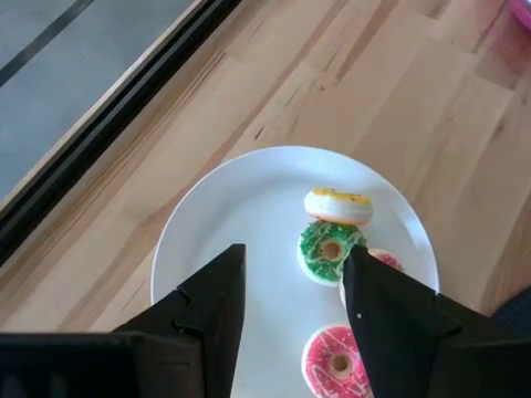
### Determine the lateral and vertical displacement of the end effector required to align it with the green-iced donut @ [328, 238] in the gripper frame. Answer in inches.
1.3 inches to the right and 2.4 inches down

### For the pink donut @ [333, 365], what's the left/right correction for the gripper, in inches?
1.3 inches to the right

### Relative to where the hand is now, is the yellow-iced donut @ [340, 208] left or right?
Right

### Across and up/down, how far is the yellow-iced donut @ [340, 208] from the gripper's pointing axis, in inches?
1.6 inches to the right and 1.5 inches down

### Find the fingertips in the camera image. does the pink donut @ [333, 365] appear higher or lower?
Lower

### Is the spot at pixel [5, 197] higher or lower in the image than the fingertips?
Higher

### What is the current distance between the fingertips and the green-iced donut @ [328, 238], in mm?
161 millimetres

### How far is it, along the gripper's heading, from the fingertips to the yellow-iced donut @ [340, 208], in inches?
5.7 inches

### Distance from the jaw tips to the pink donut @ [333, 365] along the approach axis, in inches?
3.5 inches

